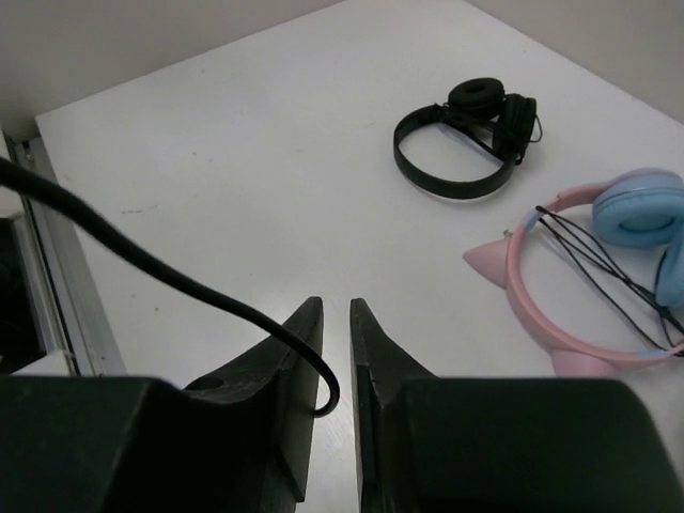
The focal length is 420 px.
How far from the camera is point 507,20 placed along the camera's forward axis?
668 mm

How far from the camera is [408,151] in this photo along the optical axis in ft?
1.70

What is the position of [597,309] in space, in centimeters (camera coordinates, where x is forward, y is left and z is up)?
(38.9, -23.0, -5.2)

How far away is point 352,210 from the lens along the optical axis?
0.47m

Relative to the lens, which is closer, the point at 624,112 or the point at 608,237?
the point at 608,237

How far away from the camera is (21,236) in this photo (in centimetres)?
46.5

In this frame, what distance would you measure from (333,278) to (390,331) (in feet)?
0.26

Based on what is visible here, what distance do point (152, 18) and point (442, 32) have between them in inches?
17.24

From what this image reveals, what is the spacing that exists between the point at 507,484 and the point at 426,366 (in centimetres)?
35.4

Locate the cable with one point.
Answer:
[161, 270]

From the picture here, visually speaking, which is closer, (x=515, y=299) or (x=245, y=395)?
(x=245, y=395)

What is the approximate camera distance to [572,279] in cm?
40.8

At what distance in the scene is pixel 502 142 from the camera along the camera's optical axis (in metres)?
0.48

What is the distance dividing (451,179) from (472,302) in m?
0.16

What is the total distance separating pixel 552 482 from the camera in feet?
0.10

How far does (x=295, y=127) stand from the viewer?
55.3 cm

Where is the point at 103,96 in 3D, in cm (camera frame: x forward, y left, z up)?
(61.0, 36.5, 23.1)

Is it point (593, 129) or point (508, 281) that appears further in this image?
point (593, 129)
